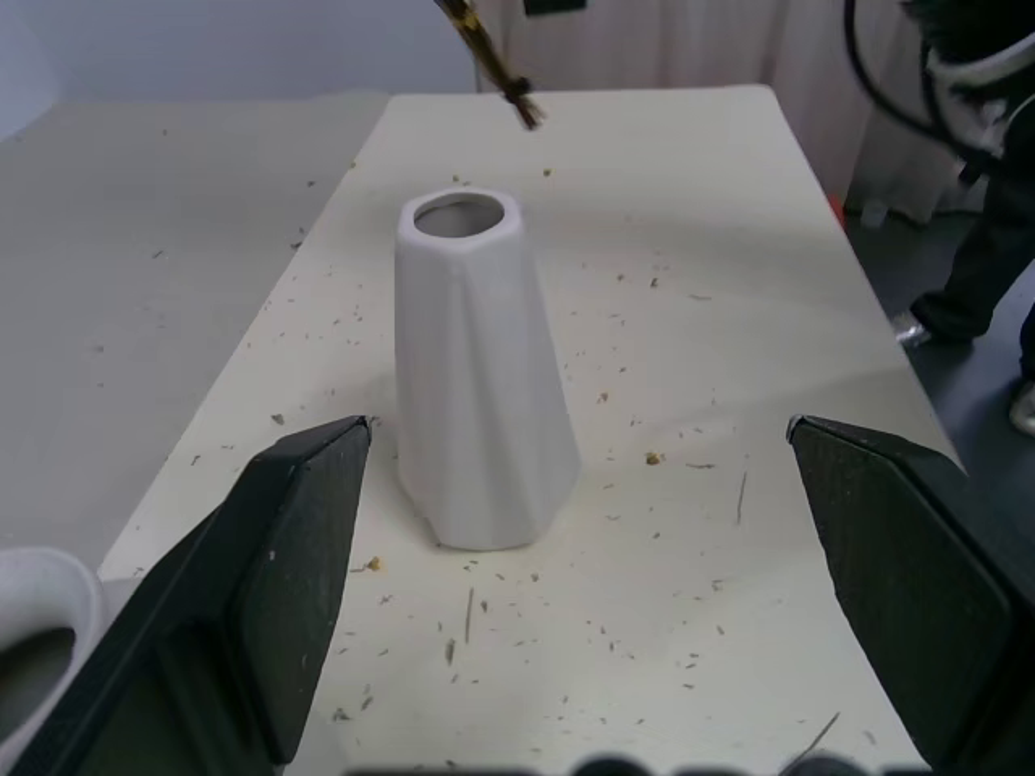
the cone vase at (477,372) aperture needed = 59 millimetres
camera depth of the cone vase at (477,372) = 218 millimetres
